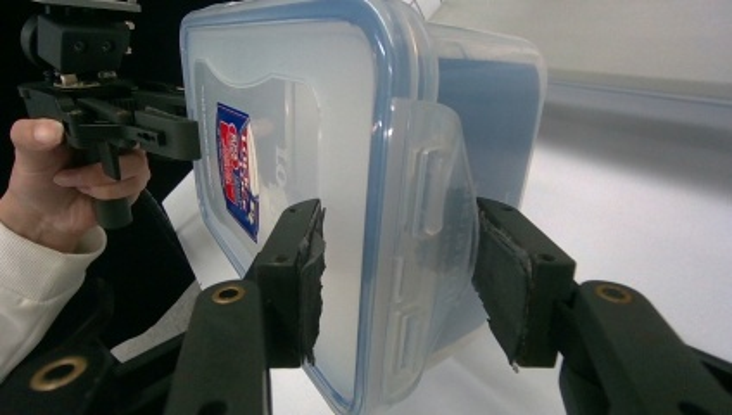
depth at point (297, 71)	10.8 cm
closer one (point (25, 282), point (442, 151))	point (442, 151)
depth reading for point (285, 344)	7.1 cm
